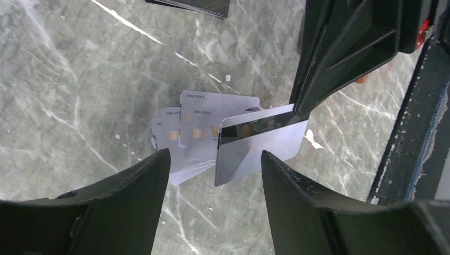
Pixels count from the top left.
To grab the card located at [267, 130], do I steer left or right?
right
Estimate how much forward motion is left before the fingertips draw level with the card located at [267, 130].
24 millimeters
